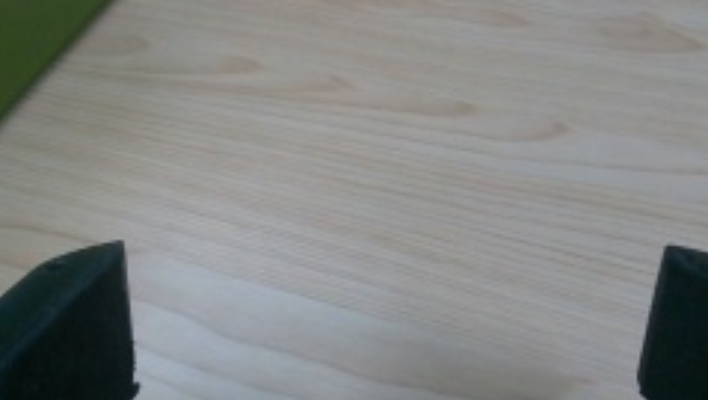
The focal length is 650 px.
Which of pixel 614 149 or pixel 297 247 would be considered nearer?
pixel 297 247

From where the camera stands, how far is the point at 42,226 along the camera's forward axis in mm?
204

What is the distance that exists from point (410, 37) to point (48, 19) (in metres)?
0.14

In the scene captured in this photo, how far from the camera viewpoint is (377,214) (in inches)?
8.20

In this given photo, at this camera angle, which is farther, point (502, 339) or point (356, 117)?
point (356, 117)

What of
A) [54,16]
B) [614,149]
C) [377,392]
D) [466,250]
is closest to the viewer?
[377,392]

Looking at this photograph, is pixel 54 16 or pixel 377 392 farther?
pixel 54 16

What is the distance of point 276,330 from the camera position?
0.592 feet

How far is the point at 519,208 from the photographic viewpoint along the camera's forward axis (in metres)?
0.21

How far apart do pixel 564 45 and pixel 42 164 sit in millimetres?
202

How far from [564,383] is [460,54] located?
13.9 cm

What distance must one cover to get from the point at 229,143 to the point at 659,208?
0.14 metres

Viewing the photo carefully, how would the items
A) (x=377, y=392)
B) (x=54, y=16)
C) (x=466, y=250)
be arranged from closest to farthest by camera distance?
(x=377, y=392) → (x=466, y=250) → (x=54, y=16)

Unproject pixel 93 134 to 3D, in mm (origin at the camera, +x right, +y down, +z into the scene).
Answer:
(-95, -23, 231)

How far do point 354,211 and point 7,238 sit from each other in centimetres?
11.2

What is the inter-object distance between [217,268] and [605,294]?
0.12 metres

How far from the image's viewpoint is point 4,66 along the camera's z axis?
0.23 meters

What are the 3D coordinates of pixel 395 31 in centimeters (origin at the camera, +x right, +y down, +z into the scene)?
(1.6, -6.8, 27.0)

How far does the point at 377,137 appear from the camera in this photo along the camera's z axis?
0.23m

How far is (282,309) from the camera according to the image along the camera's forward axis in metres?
0.18

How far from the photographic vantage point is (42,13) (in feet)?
0.79

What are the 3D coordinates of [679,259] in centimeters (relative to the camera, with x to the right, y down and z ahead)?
(4.4, 0.8, 8.8)

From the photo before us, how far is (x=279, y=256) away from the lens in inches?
7.77
